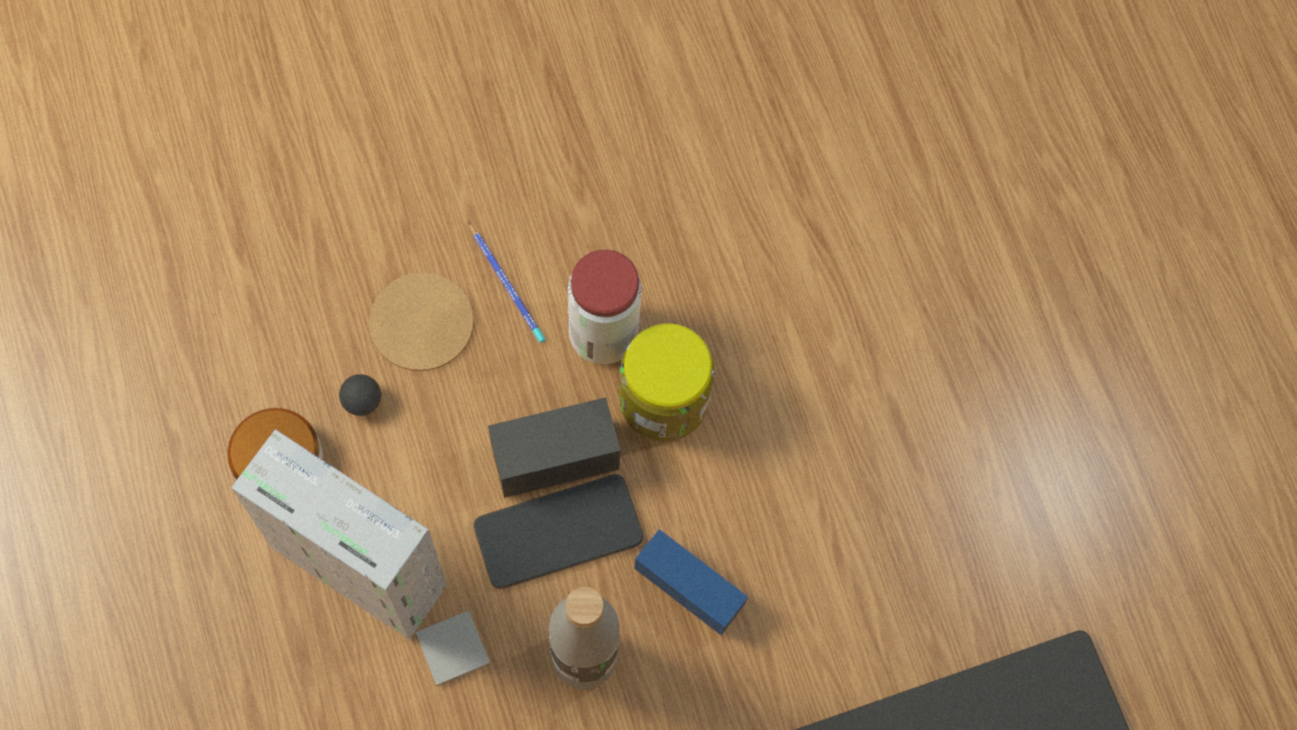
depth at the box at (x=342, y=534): 1.5m.
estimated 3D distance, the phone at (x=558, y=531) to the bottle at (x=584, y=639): 0.2m.
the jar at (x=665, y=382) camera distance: 1.7m.
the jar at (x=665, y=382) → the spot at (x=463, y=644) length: 0.3m.
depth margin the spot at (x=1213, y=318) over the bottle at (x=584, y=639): 0.3m.
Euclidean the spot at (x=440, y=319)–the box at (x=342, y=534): 0.3m.
